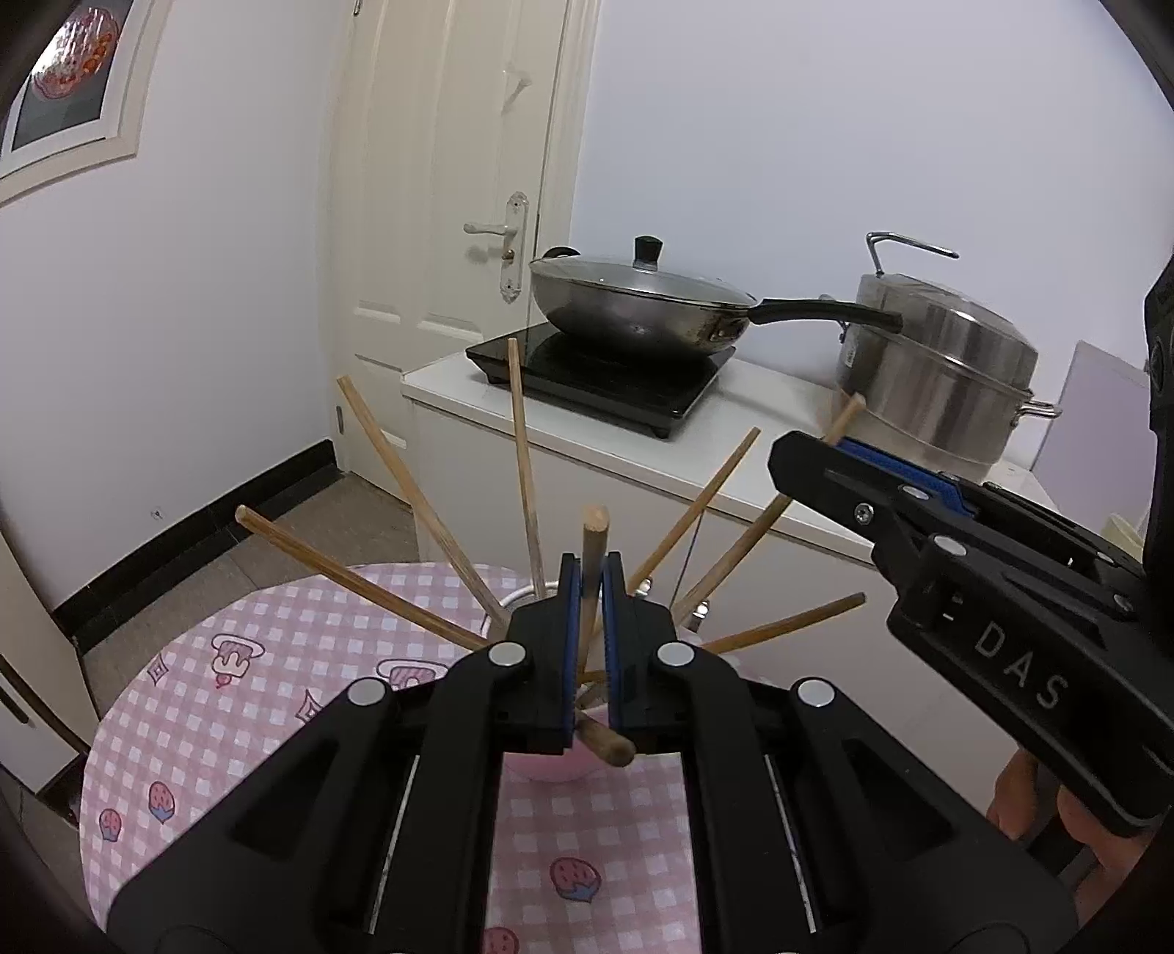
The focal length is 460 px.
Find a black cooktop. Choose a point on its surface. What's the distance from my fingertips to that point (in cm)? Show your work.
Where the fingertips would meet: pixel (590, 571), depth ≈ 13.1 cm
Black cooktop: pixel (646, 395), depth ≈ 49.2 cm
Forward = object depth - fingertip depth = 49.2 - 13.1 = 36.1 cm
Right of the fingertips ≈ 6.0 cm
Down from the fingertips ≈ -9.7 cm
Straight-line distance = √(forward² + right² + down²) = √(36.1² + 6.0² + (-9.7)²) = 37.9 cm
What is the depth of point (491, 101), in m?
0.796
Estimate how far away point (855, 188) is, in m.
0.594
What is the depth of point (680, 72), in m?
0.623
